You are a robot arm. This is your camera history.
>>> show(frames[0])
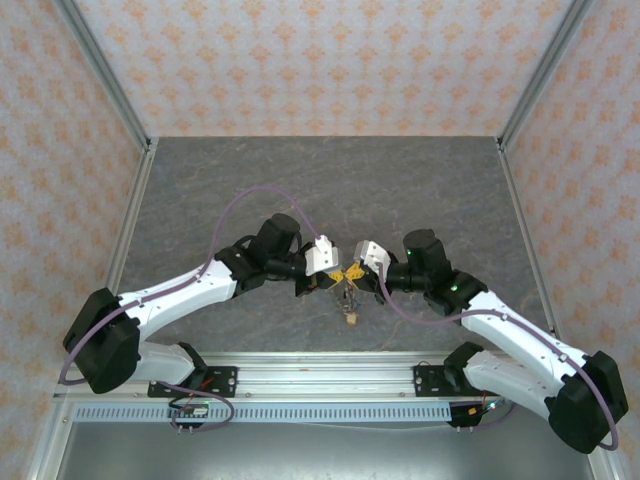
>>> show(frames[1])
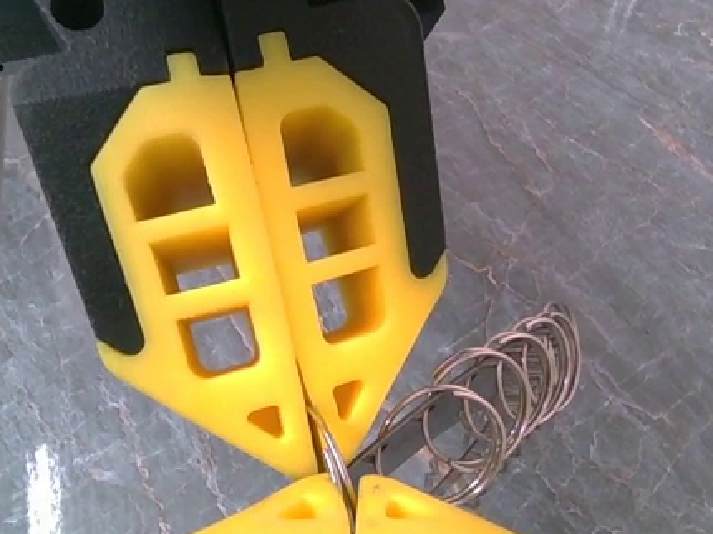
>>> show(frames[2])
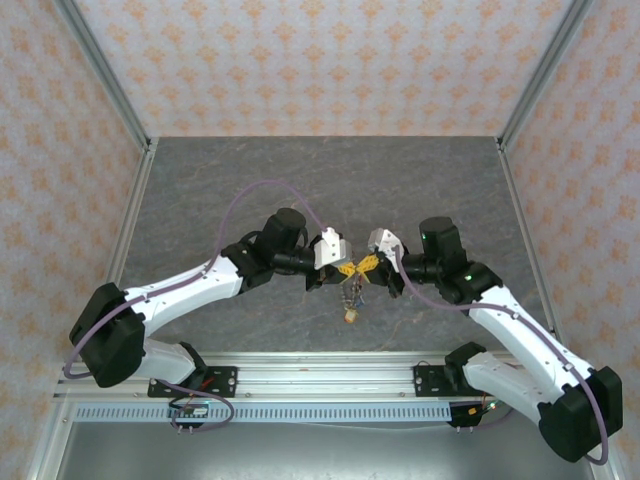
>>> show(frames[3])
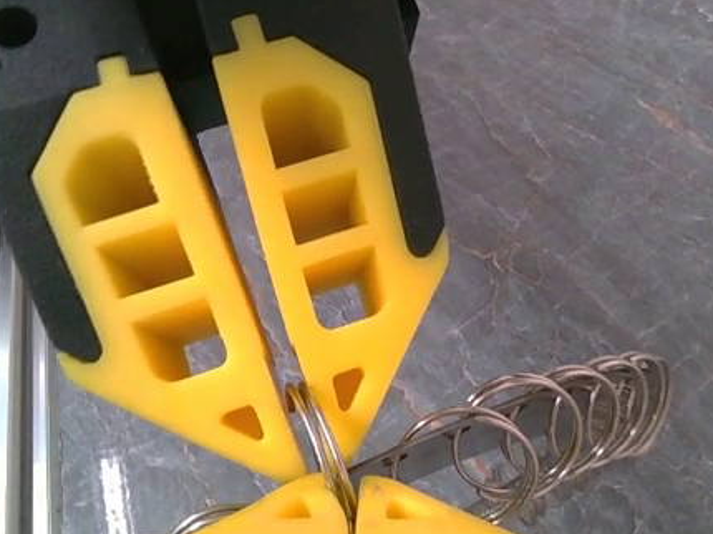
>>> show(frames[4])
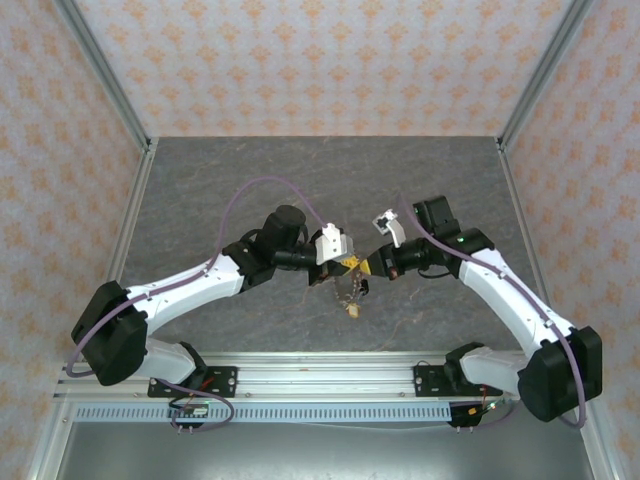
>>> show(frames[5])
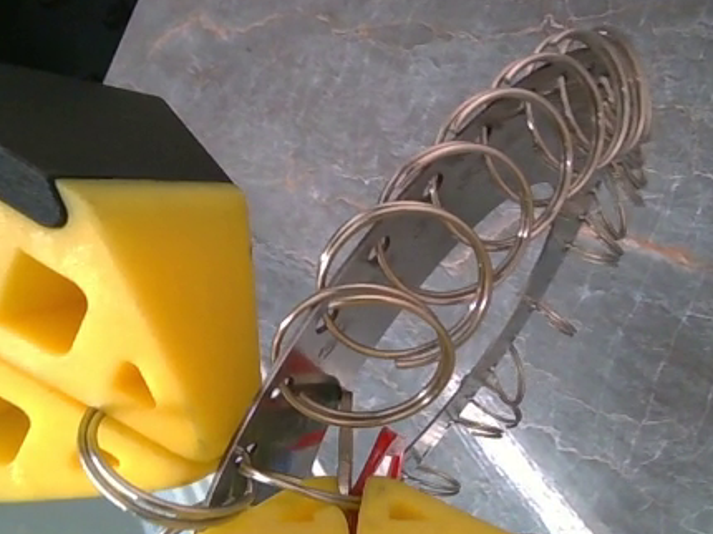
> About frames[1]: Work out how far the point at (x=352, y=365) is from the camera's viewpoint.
The point at (x=352, y=365) lies at roughly 4.0 inches from the camera.
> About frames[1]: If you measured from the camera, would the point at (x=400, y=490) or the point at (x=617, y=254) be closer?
Of the point at (x=400, y=490) and the point at (x=617, y=254), nearest the camera position is the point at (x=400, y=490).
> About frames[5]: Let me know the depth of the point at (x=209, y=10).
The camera is separated from the point at (x=209, y=10) by 20.4 inches.
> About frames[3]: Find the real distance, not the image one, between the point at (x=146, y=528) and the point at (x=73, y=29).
In the real scene, the point at (x=146, y=528) and the point at (x=73, y=29) are separated by 9.9 inches, point to point.
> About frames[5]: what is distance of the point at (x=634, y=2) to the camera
As far as I can tell, the point at (x=634, y=2) is 10.9 inches from the camera.
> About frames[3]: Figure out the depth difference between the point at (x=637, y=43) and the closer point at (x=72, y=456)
Measured from the camera, the point at (x=637, y=43) sits behind the point at (x=72, y=456) by 6.1 inches.
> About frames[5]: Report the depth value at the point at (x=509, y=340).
Along the camera's viewing axis, the point at (x=509, y=340) is 10.8 inches out.
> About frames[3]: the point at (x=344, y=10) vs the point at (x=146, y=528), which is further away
Comparing how far the point at (x=344, y=10) and the point at (x=146, y=528) are from the camera, the farther is the point at (x=146, y=528).
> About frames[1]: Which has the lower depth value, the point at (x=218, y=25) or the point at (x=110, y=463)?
Of the point at (x=218, y=25) and the point at (x=110, y=463), the one in front from the camera's view is the point at (x=218, y=25).
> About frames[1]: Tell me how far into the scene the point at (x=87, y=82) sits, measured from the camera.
The point at (x=87, y=82) is at a depth of 3.3 inches.
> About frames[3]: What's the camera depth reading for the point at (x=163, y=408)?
The camera sees the point at (x=163, y=408) at a depth of 3.6 inches.
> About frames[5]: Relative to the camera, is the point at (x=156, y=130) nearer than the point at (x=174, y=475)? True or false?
False
